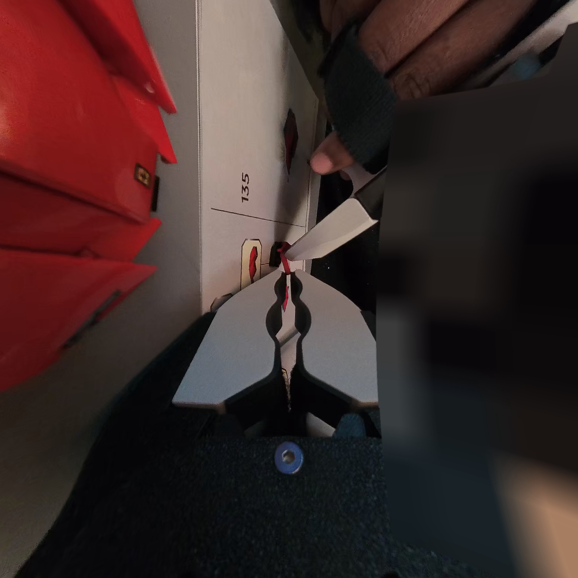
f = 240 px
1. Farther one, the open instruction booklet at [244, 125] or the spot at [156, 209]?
the open instruction booklet at [244, 125]
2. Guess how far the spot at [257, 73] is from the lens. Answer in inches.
4 in
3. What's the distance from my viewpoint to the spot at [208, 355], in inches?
3 in
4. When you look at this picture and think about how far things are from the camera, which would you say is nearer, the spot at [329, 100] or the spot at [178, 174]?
the spot at [178, 174]
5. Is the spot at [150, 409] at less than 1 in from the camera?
no
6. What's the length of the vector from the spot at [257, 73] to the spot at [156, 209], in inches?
3 in
